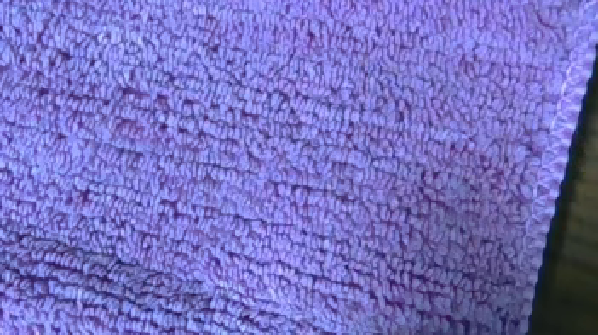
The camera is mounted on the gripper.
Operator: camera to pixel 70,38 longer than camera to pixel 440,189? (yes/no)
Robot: yes
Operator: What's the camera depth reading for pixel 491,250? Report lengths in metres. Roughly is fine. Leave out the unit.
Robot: 0.09
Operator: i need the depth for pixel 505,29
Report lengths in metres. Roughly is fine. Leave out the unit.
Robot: 0.09
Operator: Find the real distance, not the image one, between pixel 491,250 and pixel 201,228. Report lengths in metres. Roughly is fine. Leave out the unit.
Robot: 0.05
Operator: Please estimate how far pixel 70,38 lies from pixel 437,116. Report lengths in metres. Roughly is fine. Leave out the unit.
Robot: 0.07
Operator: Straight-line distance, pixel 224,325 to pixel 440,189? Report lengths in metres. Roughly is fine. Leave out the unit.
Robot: 0.04
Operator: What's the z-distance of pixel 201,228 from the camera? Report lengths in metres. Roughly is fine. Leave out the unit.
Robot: 0.10
